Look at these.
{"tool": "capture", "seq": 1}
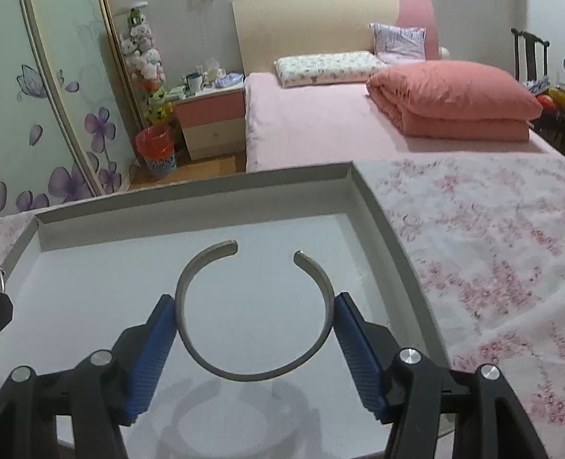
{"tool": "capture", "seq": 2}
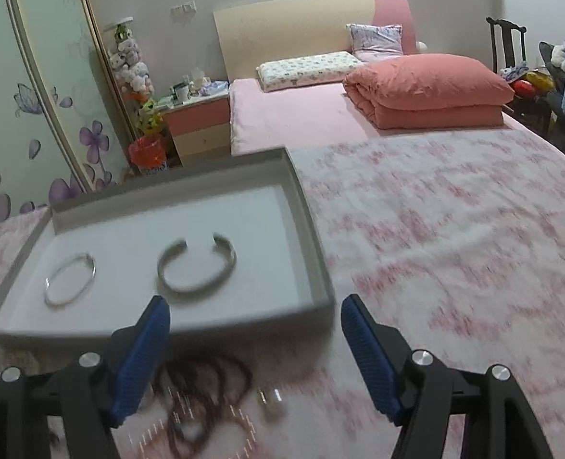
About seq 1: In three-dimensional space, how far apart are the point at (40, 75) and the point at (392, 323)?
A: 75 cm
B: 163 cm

B

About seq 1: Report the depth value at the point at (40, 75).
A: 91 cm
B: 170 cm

A

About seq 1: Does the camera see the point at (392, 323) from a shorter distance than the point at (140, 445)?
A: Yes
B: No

B

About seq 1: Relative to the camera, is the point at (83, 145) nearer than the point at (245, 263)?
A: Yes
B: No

B

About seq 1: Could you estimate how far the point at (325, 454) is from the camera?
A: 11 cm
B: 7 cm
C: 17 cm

A

